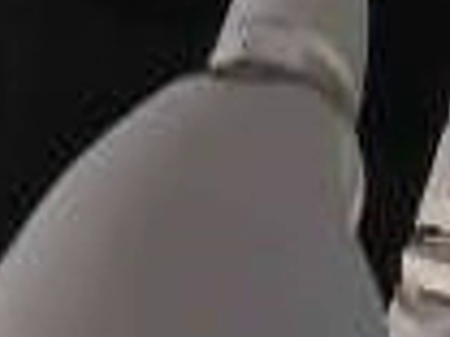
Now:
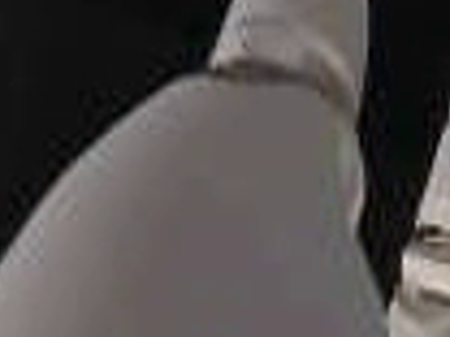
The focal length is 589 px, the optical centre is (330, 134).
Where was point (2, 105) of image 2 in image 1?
[2, 106]
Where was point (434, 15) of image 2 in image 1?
[434, 14]
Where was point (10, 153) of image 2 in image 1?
[10, 154]
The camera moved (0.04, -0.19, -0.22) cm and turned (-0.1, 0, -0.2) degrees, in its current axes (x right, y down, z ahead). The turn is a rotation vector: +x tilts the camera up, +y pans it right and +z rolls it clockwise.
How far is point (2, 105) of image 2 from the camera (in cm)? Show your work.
Same point in image 1: (2, 106)
Lens distortion: too large to triangulate
Depth by eye ≈ 91.8 cm
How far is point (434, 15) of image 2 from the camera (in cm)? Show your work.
Same point in image 1: (434, 14)
Lens distortion: too large to triangulate
Depth by eye ≈ 70.5 cm
